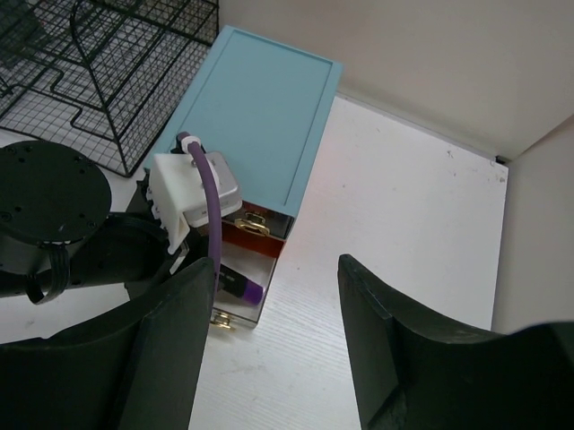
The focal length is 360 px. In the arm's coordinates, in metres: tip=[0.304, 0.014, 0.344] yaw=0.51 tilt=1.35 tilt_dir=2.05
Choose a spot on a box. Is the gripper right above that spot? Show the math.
Box: at (256, 103)
Spot straight below the gripper: (242, 353)
Error right in the picture ≈ -0.005 m (as if seen from straight overhead; perspective puts the point's pixel right of the landing spot)
Error up in the picture ≈ 0.253 m
Picture right, in the arm's axes = (cos(yaw), sin(yaw)) = (cos(0.51), sin(0.51)) = (0.873, 0.488)
Picture up, in the arm's axes = (-sin(yaw), cos(yaw)) = (-0.488, 0.873)
Move = error right × picture right + error up × picture up = -0.005 × (0.873, 0.488) + 0.253 × (-0.488, 0.873) = (-0.128, 0.218) m
Goal = tip + move = (0.304, 0.014) + (-0.128, 0.218) = (0.176, 0.232) m
Length of the move = √((-0.128)² + 0.218²) = 0.253 m
Lined up (within 0.02 m)? 0.253 ≥ 0.02, so no
